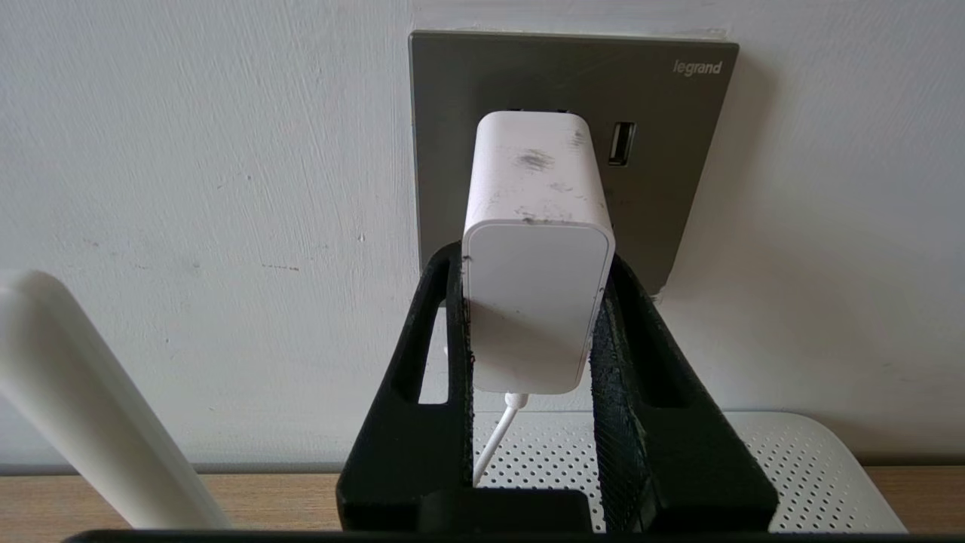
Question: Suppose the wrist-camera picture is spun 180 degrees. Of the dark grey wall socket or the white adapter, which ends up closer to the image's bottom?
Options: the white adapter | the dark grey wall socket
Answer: the dark grey wall socket

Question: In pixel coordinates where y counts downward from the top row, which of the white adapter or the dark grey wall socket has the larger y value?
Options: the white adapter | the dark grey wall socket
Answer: the white adapter

